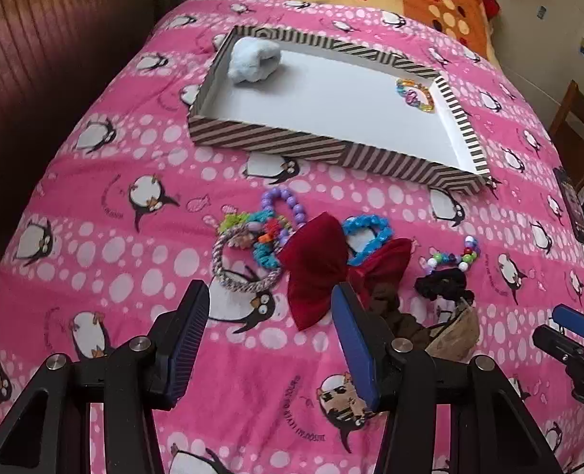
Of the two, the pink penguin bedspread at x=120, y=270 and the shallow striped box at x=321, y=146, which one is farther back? The shallow striped box
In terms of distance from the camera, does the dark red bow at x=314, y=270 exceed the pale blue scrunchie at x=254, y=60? No
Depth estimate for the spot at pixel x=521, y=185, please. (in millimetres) 346 mm
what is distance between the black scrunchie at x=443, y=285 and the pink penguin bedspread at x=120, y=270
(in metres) 0.249 m
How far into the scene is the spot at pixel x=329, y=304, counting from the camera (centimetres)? 21.0 cm
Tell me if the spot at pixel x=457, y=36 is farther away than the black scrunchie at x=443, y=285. Yes
